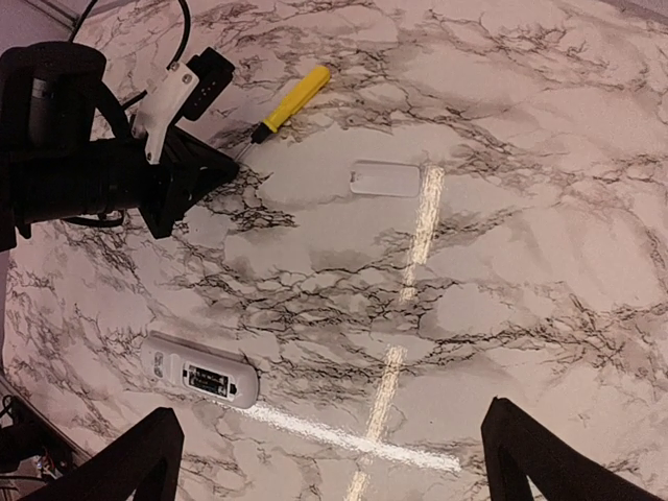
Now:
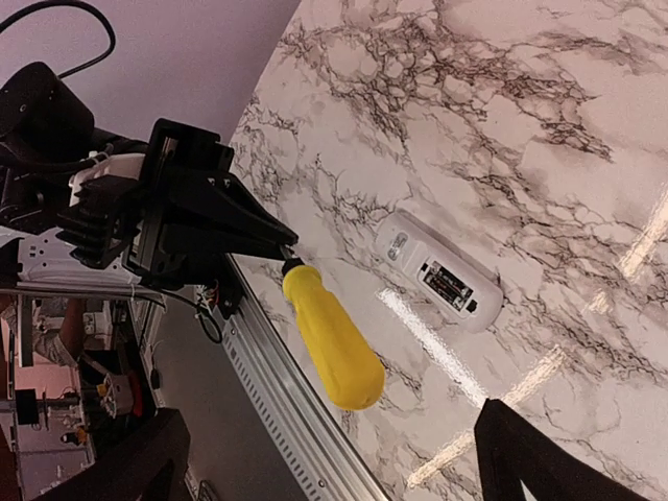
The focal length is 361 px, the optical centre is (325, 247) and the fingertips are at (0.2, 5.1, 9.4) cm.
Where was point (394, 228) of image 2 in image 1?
[150, 350]
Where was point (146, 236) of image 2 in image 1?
out of view
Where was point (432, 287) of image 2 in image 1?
[197, 386]
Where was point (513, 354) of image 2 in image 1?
[287, 409]
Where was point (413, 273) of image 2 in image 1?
[179, 382]
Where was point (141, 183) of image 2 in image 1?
out of view
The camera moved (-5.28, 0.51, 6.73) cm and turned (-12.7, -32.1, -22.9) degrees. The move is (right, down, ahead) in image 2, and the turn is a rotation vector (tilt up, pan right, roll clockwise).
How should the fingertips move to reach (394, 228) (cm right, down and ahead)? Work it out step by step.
In image 1: (150, 350)
Lens distortion: too large to triangulate
Depth ≈ 33.5 cm
Right of the camera = (x − centre x) × depth / focal length = (394 − 325) × 33.5 / 361 = 6.4 cm
Down from the camera = (y − centre y) × depth / focal length = (228 − 247) × 33.5 / 361 = -1.8 cm
From the fingertips = (right, down, depth) − fingertips = (6.4, -1.8, 33.5) − (0.2, 5.1, 9.4) = (6.2, -6.9, 24.1) cm
Would closing now pinch that exact spot? no
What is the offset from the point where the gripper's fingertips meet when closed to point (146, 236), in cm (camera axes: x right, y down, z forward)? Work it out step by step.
In image 1: out of view, so can't triangulate
Depth ≈ 20.2 cm
Right of the camera ≈ -11.0 cm
Down from the camera ≈ -0.7 cm
From the fingertips = (right, down, depth) − fingertips = (-11.0, -0.7, 20.2) − (0.2, 5.1, 9.4) = (-11.2, -5.8, 10.8) cm
Would closing now pinch that exact spot? no
